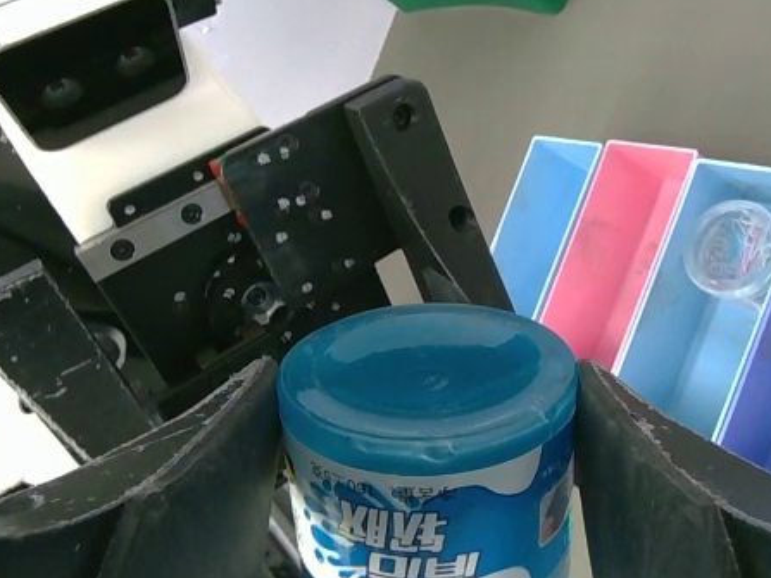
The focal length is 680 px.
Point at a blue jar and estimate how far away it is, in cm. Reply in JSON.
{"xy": [426, 414], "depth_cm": 12.4}
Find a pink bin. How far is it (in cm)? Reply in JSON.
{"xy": [630, 207], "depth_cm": 49.5}
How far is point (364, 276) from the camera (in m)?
0.209
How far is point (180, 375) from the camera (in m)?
0.194
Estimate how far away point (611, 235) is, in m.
0.492
